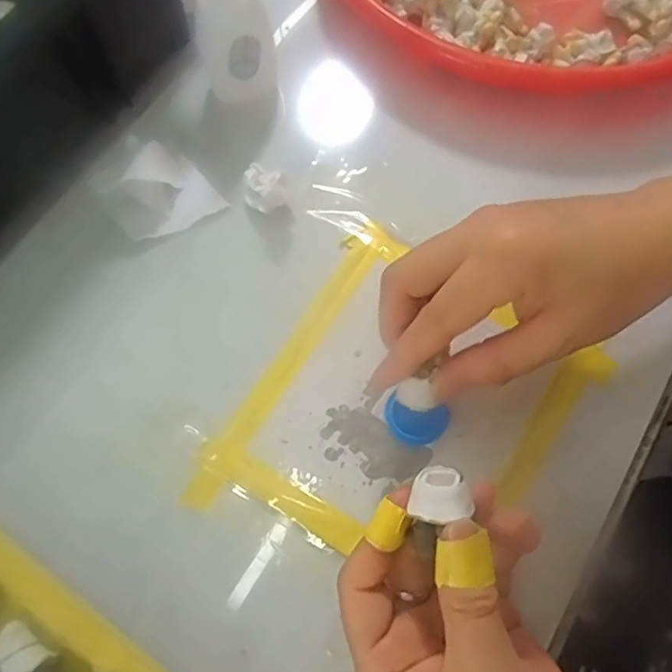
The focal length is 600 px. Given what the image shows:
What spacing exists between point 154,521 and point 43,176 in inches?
8.40

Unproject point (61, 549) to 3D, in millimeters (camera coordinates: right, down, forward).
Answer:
(-119, 92, 259)

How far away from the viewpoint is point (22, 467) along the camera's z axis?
27.6 cm

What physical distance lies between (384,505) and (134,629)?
0.119 metres

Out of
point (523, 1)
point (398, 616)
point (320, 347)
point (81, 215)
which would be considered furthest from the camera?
point (523, 1)

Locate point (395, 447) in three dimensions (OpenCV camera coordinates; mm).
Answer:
(28, 53, 284)

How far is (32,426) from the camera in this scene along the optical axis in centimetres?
28.6

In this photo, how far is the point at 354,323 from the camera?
0.309 m

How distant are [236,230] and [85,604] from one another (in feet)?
0.637

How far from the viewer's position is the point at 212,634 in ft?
0.817

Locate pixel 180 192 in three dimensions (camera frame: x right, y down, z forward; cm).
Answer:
(-8.9, -8.2, 34.0)

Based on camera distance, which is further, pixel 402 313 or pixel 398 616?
pixel 402 313

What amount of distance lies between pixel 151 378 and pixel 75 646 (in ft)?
0.392

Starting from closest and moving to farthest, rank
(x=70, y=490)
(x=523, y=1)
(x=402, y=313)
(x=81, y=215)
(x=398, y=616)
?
1. (x=398, y=616)
2. (x=402, y=313)
3. (x=70, y=490)
4. (x=81, y=215)
5. (x=523, y=1)

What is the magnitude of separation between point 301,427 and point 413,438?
0.176 ft

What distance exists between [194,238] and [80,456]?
127 mm

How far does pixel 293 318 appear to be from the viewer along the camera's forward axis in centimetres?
31.5

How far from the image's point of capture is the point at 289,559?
0.266 meters

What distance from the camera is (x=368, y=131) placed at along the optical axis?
13.93 inches

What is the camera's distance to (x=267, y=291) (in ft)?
1.046

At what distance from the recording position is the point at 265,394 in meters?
0.298

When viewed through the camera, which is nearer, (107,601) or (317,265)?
(107,601)

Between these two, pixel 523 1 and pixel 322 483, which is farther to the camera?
pixel 523 1
